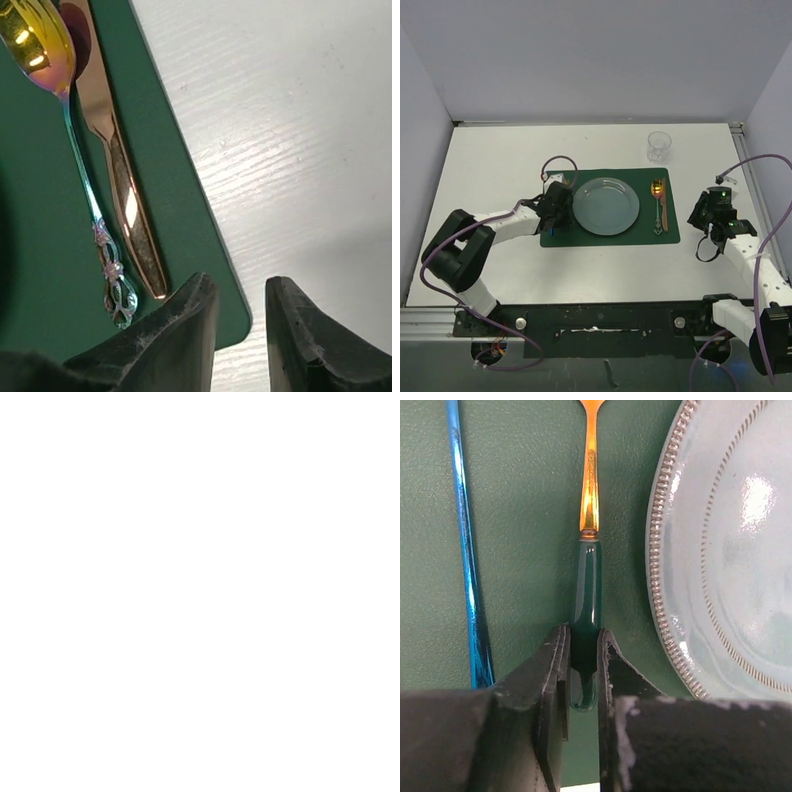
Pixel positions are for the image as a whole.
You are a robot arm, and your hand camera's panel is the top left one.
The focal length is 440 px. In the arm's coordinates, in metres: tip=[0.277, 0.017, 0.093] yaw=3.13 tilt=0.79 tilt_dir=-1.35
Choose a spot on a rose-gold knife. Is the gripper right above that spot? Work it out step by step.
Rose-gold knife: pixel (109, 153)
Going straight down, the gripper lands at: (278, 246)
Gap right in the picture ≈ -0.094 m
Gap up in the picture ≈ 0.049 m
Picture right, in the arm's axes = (cos(yaw), sin(yaw)) = (cos(3.13), sin(3.13)) = (-1.000, 0.012)
Picture up, in the arm's axes = (-sin(yaw), cos(yaw)) = (-0.012, -1.000)
Move = gap right × picture right + gap up × picture up = -0.094 × (-1.000, 0.012) + 0.049 × (-0.012, -1.000) = (0.093, -0.050) m
Target = tip + move = (0.277, 0.017) + (0.093, -0.050) = (0.370, -0.033) m
Distance to move = √(0.093² + (-0.050)²) = 0.106 m
Lined up (within 0.02 m)? 0.106 ≥ 0.02, so no
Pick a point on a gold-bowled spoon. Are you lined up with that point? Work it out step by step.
Gold-bowled spoon: pixel (34, 24)
Going straight down, the gripper lands at: (278, 246)
Gap right in the picture ≈ -0.122 m
Gap up in the picture ≈ 0.114 m
Picture right, in the arm's axes = (cos(yaw), sin(yaw)) = (cos(3.13), sin(3.13)) = (-1.000, 0.012)
Picture up, in the arm's axes = (-sin(yaw), cos(yaw)) = (-0.012, -1.000)
Move = gap right × picture right + gap up × picture up = -0.122 × (-1.000, 0.012) + 0.114 × (-0.012, -1.000) = (0.121, -0.115) m
Target = tip + move = (0.277, 0.017) + (0.121, -0.115) = (0.398, -0.098) m
Distance to move = √(0.121² + (-0.115)²) = 0.167 m
Lined up (within 0.02 m)? 0.167 ≥ 0.02, so no
